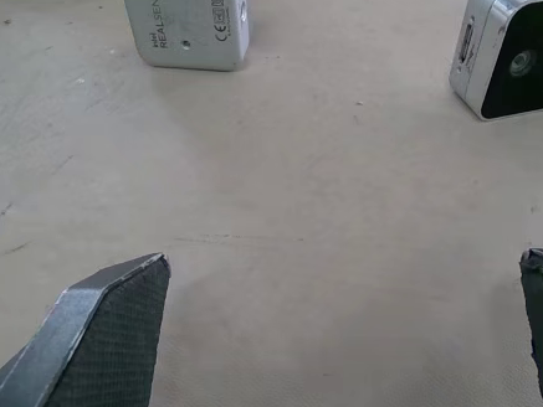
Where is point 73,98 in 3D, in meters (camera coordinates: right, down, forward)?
(-0.072, -0.038, 0.184)

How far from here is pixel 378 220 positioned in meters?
0.134

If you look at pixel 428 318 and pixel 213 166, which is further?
pixel 213 166

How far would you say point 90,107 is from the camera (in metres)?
0.179

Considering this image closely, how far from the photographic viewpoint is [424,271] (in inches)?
4.75

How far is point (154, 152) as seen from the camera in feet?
0.525

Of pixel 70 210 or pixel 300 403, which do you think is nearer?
pixel 300 403

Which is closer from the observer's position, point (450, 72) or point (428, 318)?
point (428, 318)

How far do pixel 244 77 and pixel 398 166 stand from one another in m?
0.073

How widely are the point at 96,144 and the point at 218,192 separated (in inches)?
1.91

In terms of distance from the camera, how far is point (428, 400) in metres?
0.096

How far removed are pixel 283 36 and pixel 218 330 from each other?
0.471ft

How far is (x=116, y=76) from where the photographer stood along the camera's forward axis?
0.193 metres

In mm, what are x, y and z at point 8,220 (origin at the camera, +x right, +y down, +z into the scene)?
(-73, 5, 139)

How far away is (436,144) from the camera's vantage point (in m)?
0.158

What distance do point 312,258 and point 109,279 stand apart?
0.059 m

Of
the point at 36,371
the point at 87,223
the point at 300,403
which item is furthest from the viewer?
the point at 87,223

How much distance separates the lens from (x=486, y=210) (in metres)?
0.136

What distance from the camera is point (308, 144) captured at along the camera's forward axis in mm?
160

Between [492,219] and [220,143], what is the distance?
0.284 feet

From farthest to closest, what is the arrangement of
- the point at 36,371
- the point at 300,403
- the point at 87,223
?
1. the point at 87,223
2. the point at 300,403
3. the point at 36,371

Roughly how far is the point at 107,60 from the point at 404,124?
120mm

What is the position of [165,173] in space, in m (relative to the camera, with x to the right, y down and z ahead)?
(-0.032, -0.009, 0.150)
